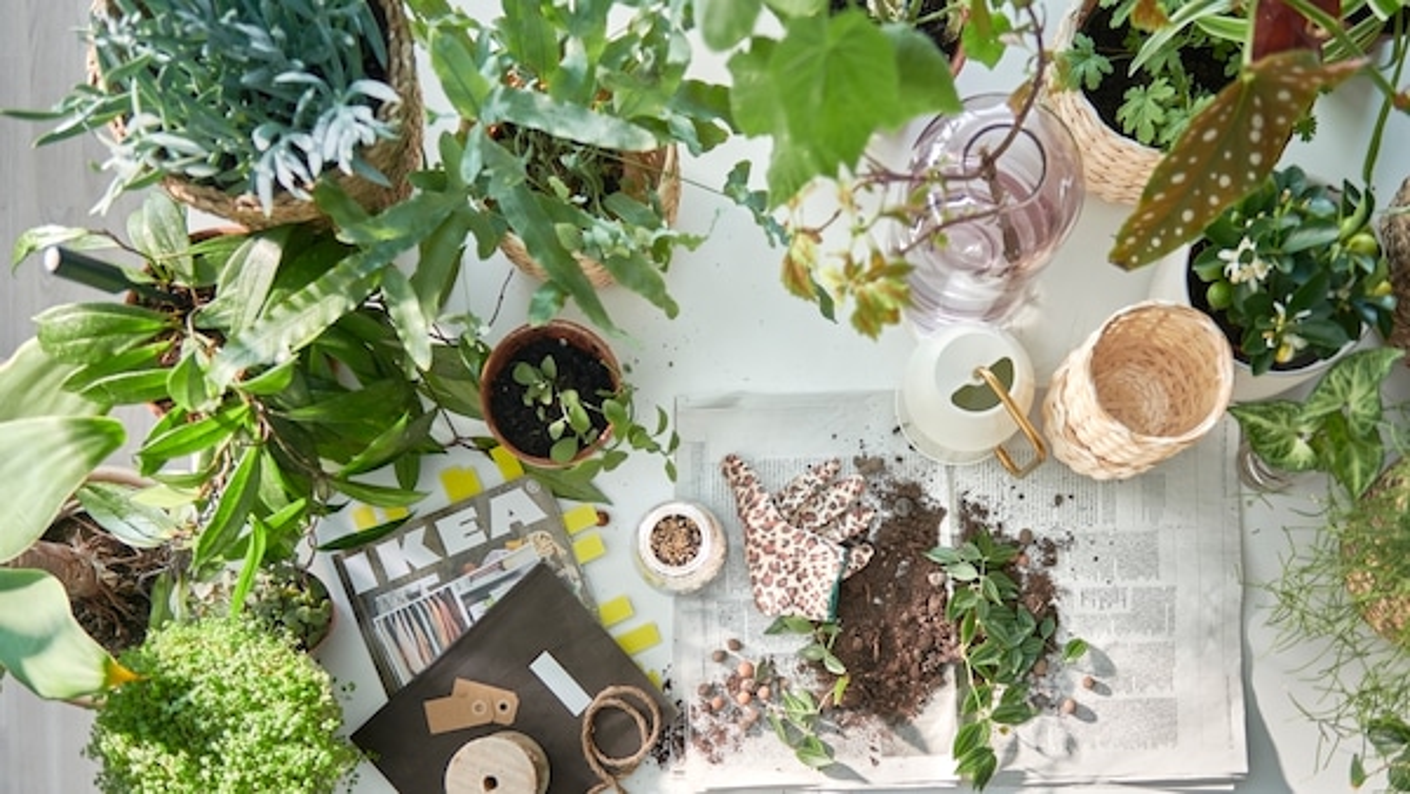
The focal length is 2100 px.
- Can I get the width of the round wicker basket @ [1138, 391]?
- About 0.4 feet across.
- what length is the round wicker basket @ [1138, 391]
- Approximately 0.6 feet.
- Would the white ceramic pot @ [1241, 372] go between two walls 1 foot apart? Write 1 for yes and 0 for no.
- 1
